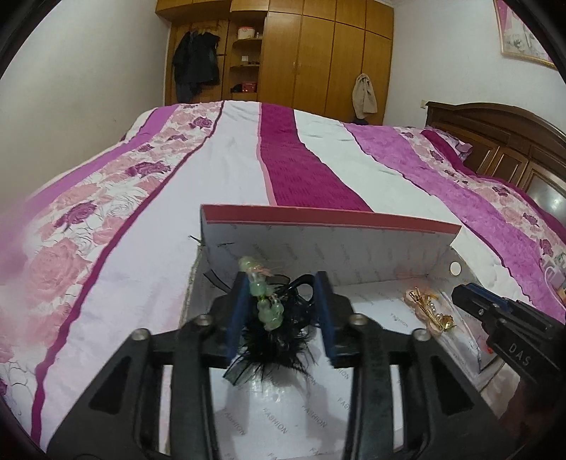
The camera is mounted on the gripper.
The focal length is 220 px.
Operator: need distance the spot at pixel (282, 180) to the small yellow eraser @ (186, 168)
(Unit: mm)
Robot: not found
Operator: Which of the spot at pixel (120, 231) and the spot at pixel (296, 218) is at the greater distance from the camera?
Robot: spot at pixel (120, 231)
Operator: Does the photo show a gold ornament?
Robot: yes
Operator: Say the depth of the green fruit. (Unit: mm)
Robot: green fruit not found
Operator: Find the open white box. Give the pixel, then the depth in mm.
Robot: (353, 258), 194 millimetres
